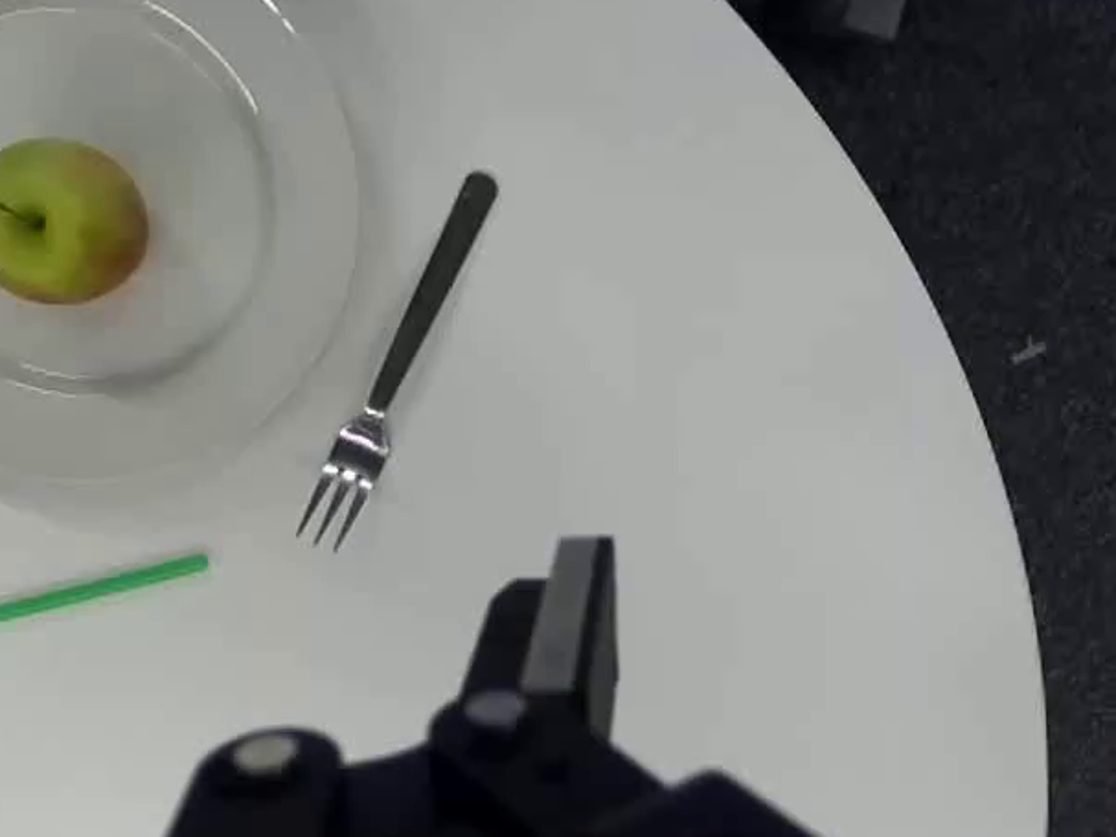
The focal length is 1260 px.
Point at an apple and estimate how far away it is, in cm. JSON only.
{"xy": [56, 221], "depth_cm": 50.1}
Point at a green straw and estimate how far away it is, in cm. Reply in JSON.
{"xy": [186, 565], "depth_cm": 60.5}
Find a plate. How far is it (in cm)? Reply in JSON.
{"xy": [24, 10], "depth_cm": 54.4}
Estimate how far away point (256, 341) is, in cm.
57.3
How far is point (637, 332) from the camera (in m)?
0.593
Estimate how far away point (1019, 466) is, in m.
1.380
